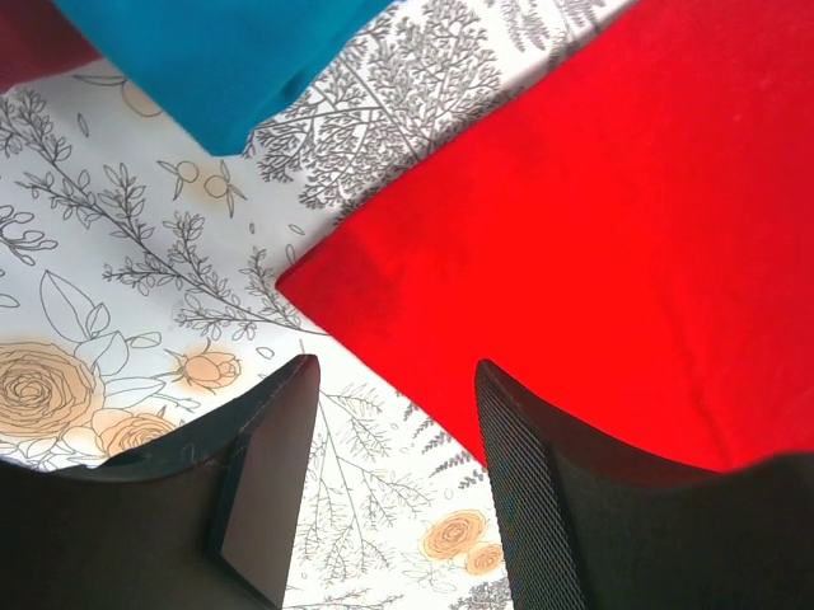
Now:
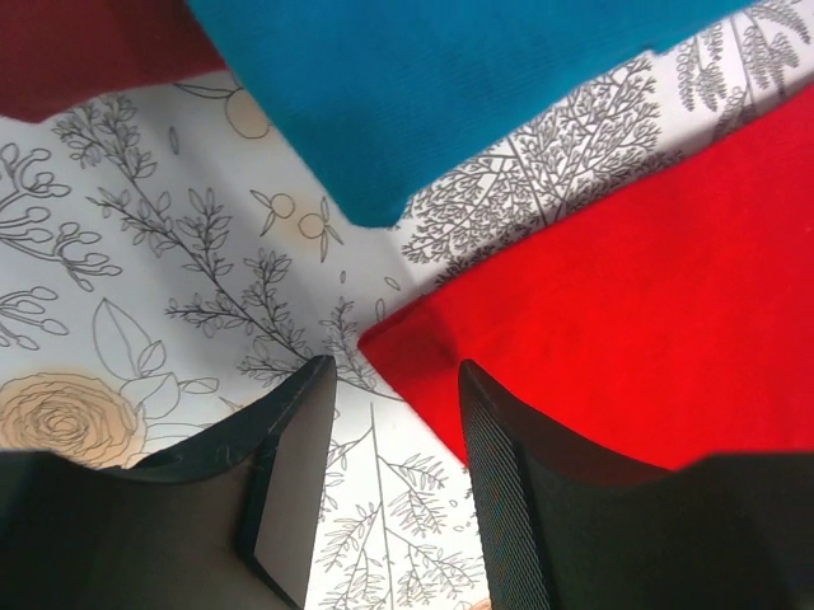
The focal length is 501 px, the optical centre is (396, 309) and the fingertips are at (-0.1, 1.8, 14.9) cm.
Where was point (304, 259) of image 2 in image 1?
[215, 216]
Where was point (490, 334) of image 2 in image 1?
[391, 265]
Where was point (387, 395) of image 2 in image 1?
[313, 331]
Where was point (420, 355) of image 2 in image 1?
[333, 292]
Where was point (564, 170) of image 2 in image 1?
[425, 114]
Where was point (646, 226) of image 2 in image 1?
[507, 154]
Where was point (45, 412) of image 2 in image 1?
[10, 380]
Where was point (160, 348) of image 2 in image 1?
[104, 310]
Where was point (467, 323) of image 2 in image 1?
[368, 257]
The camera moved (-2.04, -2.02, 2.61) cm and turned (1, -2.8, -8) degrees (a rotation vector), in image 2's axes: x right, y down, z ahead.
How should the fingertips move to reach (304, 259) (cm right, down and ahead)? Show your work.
Same point in image 1: (215, 216)
Lens distortion: small
With the camera's turn undone = (215, 216) rotated by (-1, 2.8, 8) degrees = (256, 204)
Shift in y = 204 − 259 = -55 px
Pixels from centre = 204 − 309 = -105 px
Depth = (focal length × move down − pixels from centre × move ahead) ÷ shift = (501 × (-2.02) − (-105) × 2.61) ÷ (-55) = (-1012.02 − (-274.05)) ÷ (-55) = -737.97 ÷ (-55) = 13.4 cm
Right of the camera = (x − centre x) × depth ÷ focal length = (304 − 396) × 13.4 ÷ 501 = -2.5 cm
Down from the camera = (y − centre y) × depth ÷ focal length = (259 − 309) × 13.4 ÷ 501 = -1.3 cm
From the fingertips = (right, down, depth) − fingertips = (-2.5, -1.3, 13.4) − (-0.1, 1.8, 14.9) = (-2.4, -3.1, -1.5) cm
Between the fingers? no
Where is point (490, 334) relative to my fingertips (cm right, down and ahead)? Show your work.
Same point in image 1: (391, 265)
Lens distortion: small
With the camera's turn undone = (391, 265) rotated by (-1, 2.8, 8) degrees = (421, 275)
Shift in x = 421 − 490 = -69 px
Pixels from centre = 421 − 396 = 25 px
Depth = (focal length × move right − pixels from centre × move ahead) ÷ shift = (501 × (-2.04) − 25 × 2.61) ÷ (-69) = (-1022.04 − 65.25) ÷ (-69) = -1087.29 ÷ (-69) = 15.8 cm
Right of the camera = (x − centre x) × depth ÷ focal length = (490 − 396) × 15.8 ÷ 501 = 3.0 cm
Down from the camera = (y − centre y) × depth ÷ focal length = (334 − 309) × 15.8 ÷ 501 = 0.8 cm
From the fingertips = (right, down, depth) − fingertips = (3.0, 0.8, 15.8) − (-0.1, 1.8, 14.9) = (3.1, -1.0, 0.9) cm
Between the fingers? maybe
